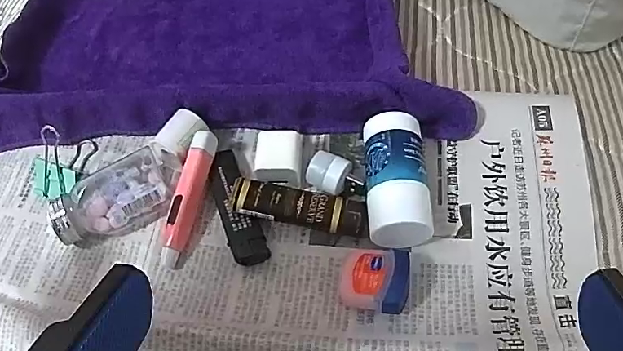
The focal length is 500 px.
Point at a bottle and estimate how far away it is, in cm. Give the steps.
Pixel: (395, 167)
Opposite edges: (366, 182), (427, 178)
Size in the image = sqrt((427 - 366)**2 + (182 - 178)**2) = 61 px
Actual size ~ 3.5 cm
Depth = focal length * actual size / size in the image = 500 * 3.5 / 61 = 28.7 cm
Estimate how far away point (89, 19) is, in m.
0.407
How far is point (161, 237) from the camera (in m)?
0.286
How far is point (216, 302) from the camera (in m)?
0.261
